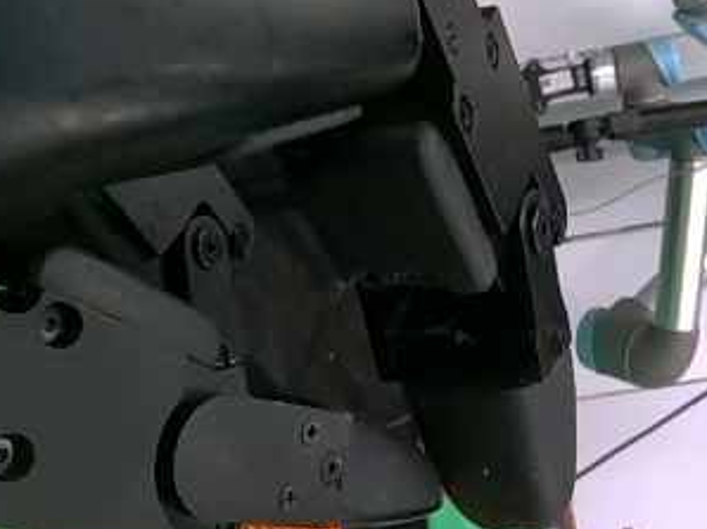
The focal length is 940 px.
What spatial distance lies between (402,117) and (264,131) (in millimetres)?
29

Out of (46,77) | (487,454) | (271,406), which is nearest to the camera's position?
(46,77)

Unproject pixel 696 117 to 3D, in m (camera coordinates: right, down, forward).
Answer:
(0.303, -0.130, 0.806)

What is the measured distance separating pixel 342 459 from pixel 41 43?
0.262ft

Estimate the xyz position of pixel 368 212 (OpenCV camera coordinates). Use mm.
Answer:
(2, -7, 121)

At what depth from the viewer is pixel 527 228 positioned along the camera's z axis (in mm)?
131

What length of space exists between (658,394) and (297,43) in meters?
2.188

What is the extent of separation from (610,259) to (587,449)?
1.557 feet

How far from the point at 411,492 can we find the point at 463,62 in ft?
0.232

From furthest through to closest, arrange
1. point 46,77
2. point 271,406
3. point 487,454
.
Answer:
1. point 487,454
2. point 271,406
3. point 46,77

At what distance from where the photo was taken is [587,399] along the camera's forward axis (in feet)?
7.049

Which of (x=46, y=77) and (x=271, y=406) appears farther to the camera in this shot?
(x=271, y=406)

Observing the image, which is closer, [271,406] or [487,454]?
[271,406]

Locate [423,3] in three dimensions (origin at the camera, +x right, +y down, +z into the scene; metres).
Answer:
(0.008, -0.030, 0.108)

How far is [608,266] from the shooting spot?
6.693 ft

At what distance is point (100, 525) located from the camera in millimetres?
97

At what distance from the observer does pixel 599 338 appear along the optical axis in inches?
62.75

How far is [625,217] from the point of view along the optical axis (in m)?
2.009

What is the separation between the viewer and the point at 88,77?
0.070 meters

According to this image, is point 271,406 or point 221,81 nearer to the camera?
point 221,81

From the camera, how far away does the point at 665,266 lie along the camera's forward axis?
1.470 meters

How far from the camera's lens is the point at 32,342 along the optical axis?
0.291 ft

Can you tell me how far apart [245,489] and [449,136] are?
50 millimetres
